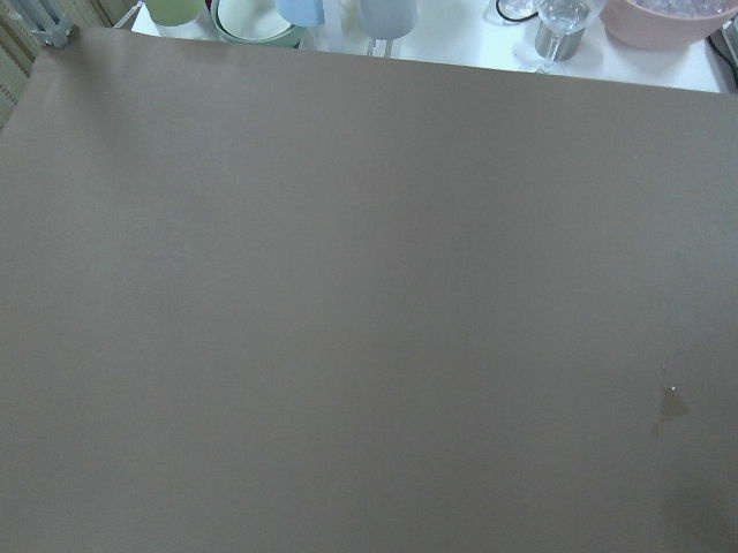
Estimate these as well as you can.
What's the camera's distance to the spot at (x=13, y=462) in cm? Digits only. 46.4
Of the spot at (x=311, y=486) and the spot at (x=181, y=121), is the latter farther from the camera? Answer yes or no. Yes
Camera distance of the spot at (x=629, y=446) in cm? Digits only. 44.5
Depth of the spot at (x=180, y=453) from the viewer in cm? Digits only. 46.0
Compute the depth of the spot at (x=559, y=531) in camera coordinates. Use cm. Digits only. 42.3
What's the distance from my viewpoint to the spot at (x=714, y=341) in cm? Digits only. 47.3
If I drew a straight line from the spot at (x=181, y=121) to the spot at (x=714, y=341), how long would it be in cm? Digits only. 57.4
